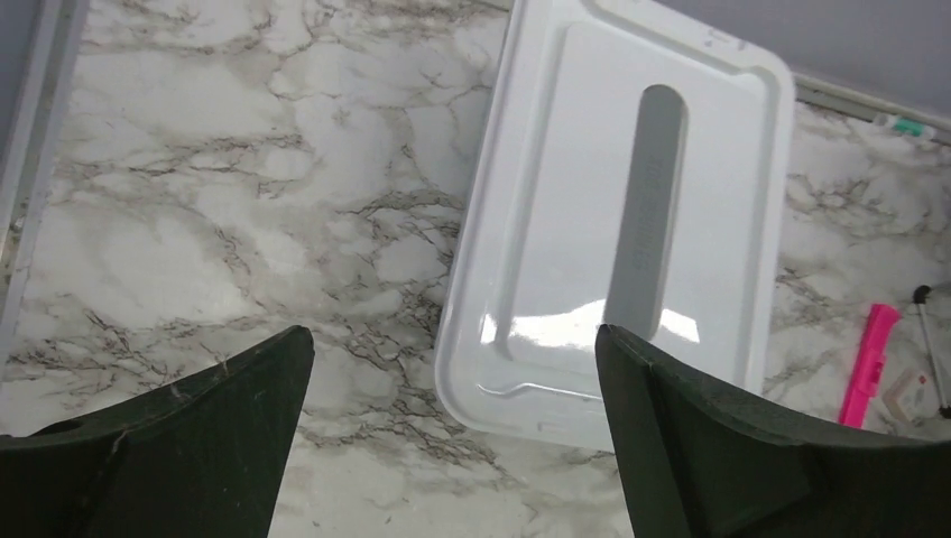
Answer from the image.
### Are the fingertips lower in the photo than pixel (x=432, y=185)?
Yes.

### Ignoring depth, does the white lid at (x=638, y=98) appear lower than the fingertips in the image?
No.

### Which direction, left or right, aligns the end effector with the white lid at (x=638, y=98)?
Should be right.

